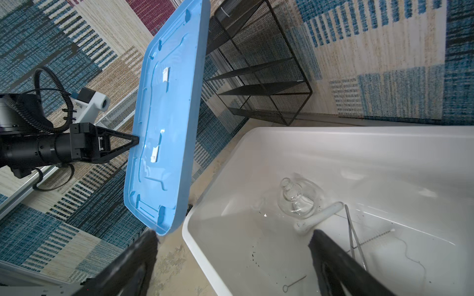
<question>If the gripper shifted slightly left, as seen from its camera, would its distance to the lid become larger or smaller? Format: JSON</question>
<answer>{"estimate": "smaller"}</answer>
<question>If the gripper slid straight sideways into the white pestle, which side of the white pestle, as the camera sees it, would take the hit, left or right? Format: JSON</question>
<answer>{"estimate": "left"}</answer>
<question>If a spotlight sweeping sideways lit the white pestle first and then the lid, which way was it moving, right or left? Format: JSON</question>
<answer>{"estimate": "left"}</answer>
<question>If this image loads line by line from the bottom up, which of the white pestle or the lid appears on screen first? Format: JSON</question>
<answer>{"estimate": "the white pestle"}</answer>
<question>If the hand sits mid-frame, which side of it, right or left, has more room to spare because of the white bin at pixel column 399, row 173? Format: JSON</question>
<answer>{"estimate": "left"}</answer>
